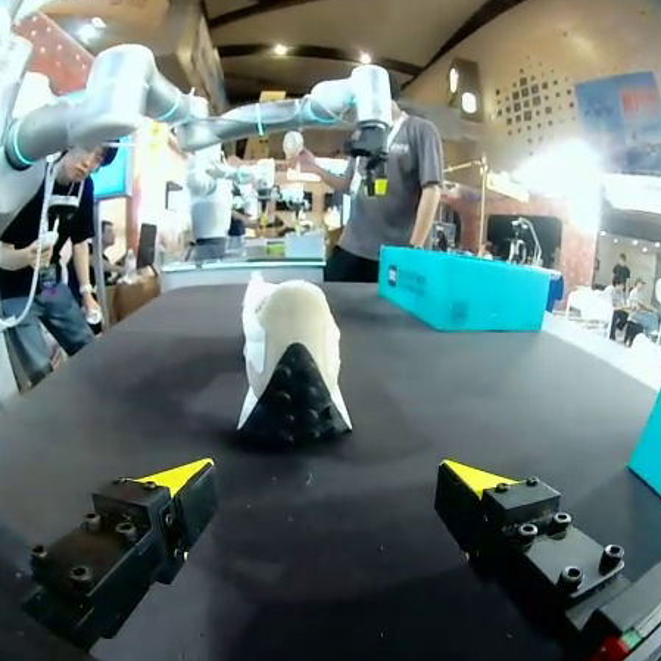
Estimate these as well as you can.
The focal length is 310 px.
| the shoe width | 71 mm. |
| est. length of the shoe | 121 mm. |
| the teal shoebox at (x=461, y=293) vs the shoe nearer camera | The shoe. |
